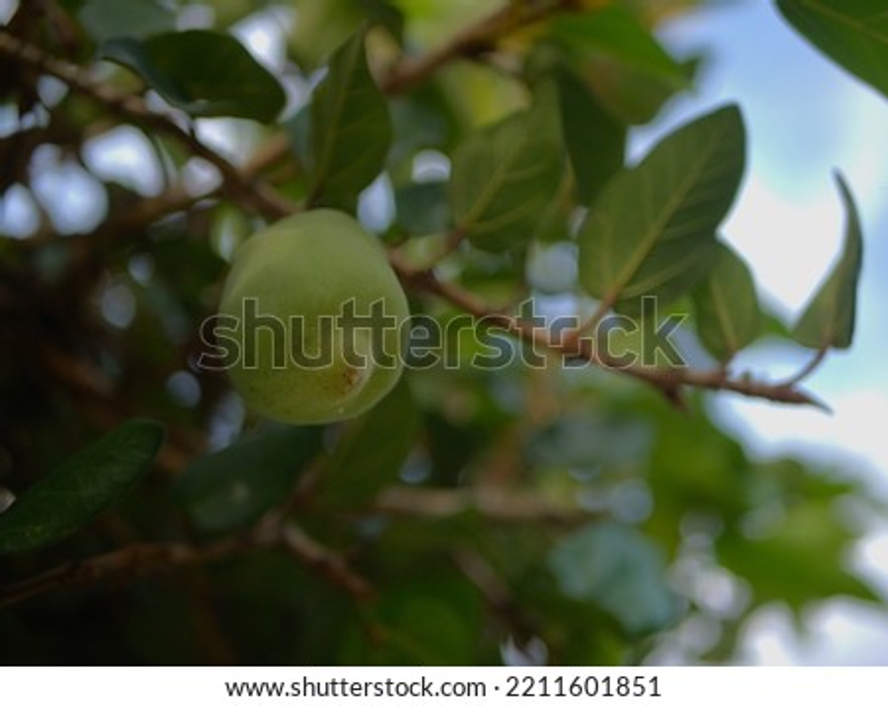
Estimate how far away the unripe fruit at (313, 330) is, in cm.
44.8
